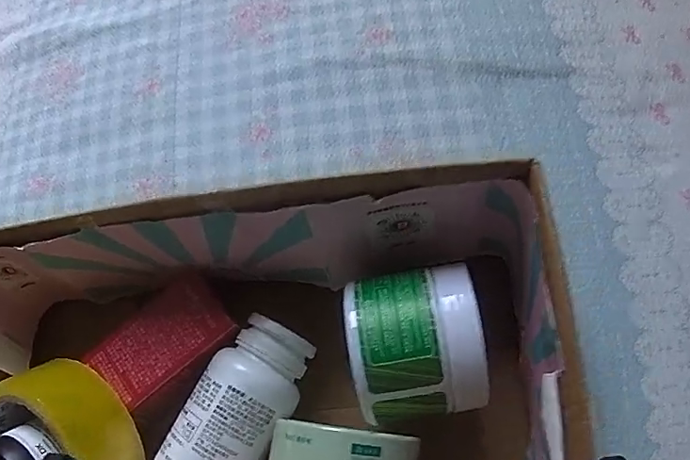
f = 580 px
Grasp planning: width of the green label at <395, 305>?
0.032m.
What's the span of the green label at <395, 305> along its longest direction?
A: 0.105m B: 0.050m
B: 0.050m
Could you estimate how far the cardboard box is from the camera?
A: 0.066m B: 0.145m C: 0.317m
C: 0.317m
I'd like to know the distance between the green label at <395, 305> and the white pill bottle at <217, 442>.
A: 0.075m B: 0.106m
B: 0.106m
